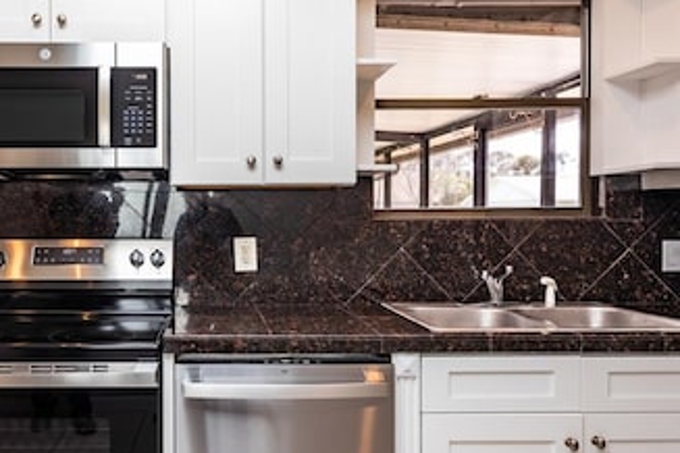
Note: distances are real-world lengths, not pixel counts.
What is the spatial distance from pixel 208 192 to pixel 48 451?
1.04 meters

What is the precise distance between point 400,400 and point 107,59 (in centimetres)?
127

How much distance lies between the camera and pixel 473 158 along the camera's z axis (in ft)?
8.66

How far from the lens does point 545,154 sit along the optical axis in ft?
8.87

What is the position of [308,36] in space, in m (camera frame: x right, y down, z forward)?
(-0.10, -0.58, 2.09)

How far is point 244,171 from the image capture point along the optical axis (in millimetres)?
2068

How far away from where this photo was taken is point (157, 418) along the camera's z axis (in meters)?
1.72

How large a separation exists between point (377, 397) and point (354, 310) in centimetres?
52

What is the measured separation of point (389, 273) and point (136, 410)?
110 centimetres

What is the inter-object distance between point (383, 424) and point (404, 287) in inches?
28.9

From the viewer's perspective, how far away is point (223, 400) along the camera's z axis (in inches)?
69.0

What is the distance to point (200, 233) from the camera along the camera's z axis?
92.6 inches

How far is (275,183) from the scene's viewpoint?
2109mm

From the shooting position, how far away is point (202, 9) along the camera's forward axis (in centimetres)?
203

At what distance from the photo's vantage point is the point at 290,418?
5.86 ft

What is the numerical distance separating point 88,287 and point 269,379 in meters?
0.79

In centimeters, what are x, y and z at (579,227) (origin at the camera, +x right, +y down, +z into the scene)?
(83, 0, 264)

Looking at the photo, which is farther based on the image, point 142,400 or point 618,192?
point 618,192

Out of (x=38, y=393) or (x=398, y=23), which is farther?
(x=398, y=23)

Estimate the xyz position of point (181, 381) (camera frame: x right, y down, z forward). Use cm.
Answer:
(-42, 41, 176)

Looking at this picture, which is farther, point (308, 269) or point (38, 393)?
point (308, 269)

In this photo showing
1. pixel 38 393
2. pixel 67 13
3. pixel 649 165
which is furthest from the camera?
pixel 649 165

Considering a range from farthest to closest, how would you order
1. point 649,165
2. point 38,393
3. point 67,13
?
point 649,165
point 67,13
point 38,393
